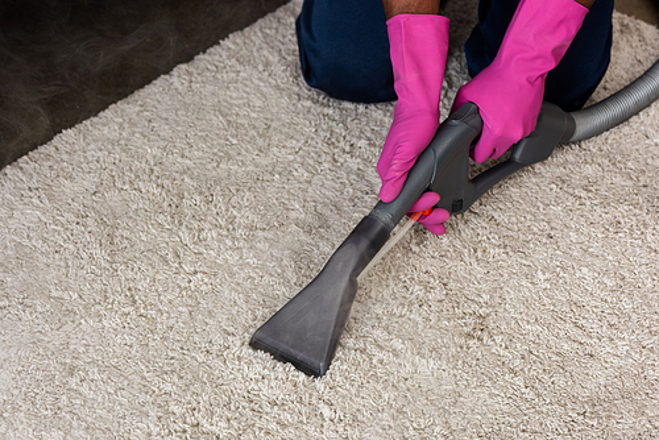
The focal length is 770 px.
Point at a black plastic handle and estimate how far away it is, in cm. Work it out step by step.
Position in the image: (518, 160)
Endpoints: (438, 203), (572, 119)
Size in the image = sqrt((572 - 438)^2 + (203 - 119)^2) = 158 px
Real size: about 19.7 cm
Distance = focal length * real size / size in the image = 770 * 19.7 / 158 = 96.0 cm
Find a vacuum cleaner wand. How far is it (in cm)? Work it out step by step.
Position in the image: (342, 272)
Endpoints: (270, 353), (552, 106)
Size in the image = sqrt((552 - 270)^2 + (353 - 106)^2) = 375 px
Real size: about 41.1 cm
Distance = focal length * real size / size in the image = 770 * 41.1 / 375 = 84.4 cm
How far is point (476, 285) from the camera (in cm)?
90.0
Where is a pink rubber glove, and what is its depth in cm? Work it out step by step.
Position in the image: (414, 104)
Endpoints: (419, 15), (419, 220)
Size in the image = 220 - 15 = 205 px
Real size: about 23.5 cm
Distance = focal length * real size / size in the image = 770 * 23.5 / 205 = 88.3 cm
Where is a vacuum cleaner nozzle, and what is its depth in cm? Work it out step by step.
Position in the image: (322, 304)
Endpoints: (284, 361), (380, 221)
Size in the image = sqrt((380 - 284)^2 + (361 - 221)^2) = 170 px
Real size: about 18.3 cm
Distance = focal length * real size / size in the image = 770 * 18.3 / 170 = 82.9 cm
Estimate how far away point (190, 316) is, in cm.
87.4
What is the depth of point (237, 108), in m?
1.083
